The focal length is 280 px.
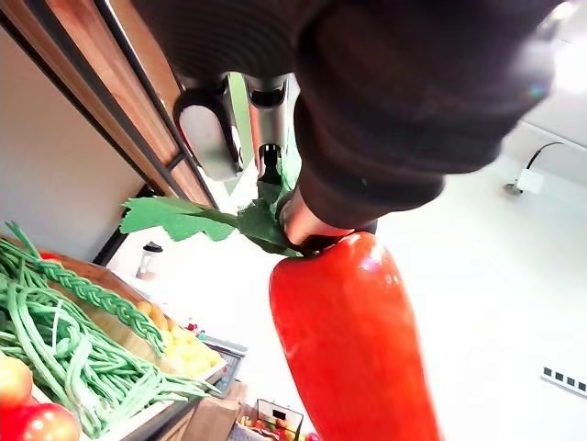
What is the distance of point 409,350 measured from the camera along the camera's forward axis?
0.352 feet

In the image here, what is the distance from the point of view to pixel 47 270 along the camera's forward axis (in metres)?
0.475

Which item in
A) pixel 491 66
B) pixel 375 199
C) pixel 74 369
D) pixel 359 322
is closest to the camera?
pixel 491 66

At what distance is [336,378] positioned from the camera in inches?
4.40

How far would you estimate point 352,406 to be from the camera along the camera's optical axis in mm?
111

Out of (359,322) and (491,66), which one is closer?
(491,66)

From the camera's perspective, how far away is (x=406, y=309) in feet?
0.358

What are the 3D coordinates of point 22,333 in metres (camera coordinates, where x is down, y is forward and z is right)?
(0.122, 0.322, -0.327)

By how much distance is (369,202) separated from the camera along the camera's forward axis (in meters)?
0.069

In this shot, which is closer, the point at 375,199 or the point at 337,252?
the point at 375,199

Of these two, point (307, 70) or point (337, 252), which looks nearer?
point (307, 70)

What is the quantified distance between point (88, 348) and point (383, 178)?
1.518ft

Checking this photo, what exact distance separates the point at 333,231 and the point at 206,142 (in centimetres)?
6.5

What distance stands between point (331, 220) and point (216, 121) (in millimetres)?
60

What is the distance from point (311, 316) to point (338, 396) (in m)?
0.034

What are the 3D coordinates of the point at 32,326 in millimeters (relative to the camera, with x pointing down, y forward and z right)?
(119, 336, -327)

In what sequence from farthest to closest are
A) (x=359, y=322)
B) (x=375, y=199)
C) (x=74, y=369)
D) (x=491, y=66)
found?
(x=74, y=369)
(x=359, y=322)
(x=375, y=199)
(x=491, y=66)

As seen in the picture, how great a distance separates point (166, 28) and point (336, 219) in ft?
0.216

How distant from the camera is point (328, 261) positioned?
0.108 m

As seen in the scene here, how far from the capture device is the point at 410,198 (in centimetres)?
6.8

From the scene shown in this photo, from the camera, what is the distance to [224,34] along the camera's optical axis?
0.228 feet

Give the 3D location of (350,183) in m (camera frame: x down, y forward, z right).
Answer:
(-0.011, 0.067, 0.012)
